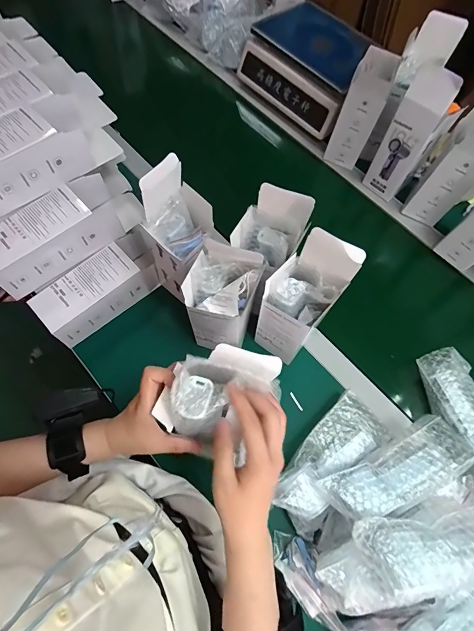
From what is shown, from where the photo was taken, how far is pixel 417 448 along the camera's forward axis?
450 millimetres

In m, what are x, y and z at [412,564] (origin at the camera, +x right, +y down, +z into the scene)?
(0.181, 0.256, 0.350)

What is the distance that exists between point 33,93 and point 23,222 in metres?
0.19

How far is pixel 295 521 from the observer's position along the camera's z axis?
1.505 feet

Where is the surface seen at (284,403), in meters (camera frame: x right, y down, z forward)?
(0.078, 0.144, 0.555)

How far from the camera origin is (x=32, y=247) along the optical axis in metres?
0.47

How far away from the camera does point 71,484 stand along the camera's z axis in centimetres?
40.9

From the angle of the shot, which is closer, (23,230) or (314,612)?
(314,612)

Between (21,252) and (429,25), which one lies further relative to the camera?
(429,25)

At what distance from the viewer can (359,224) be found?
87.8 centimetres

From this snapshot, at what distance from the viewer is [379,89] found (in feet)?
1.96

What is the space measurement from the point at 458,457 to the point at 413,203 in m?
0.48

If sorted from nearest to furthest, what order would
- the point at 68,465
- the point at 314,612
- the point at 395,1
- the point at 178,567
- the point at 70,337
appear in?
the point at 178,567
the point at 68,465
the point at 314,612
the point at 70,337
the point at 395,1

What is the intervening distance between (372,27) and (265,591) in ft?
5.43

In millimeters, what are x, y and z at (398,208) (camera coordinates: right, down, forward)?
(341, -227, 722)

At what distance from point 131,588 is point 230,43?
997 millimetres

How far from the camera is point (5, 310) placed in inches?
60.07

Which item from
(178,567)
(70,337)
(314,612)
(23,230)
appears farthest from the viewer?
(70,337)

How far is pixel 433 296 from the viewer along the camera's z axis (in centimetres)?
73.0

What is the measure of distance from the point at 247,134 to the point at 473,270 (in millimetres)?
637

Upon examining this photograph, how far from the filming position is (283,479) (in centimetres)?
45.9

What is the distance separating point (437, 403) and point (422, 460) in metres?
0.13

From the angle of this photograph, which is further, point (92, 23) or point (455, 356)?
point (92, 23)
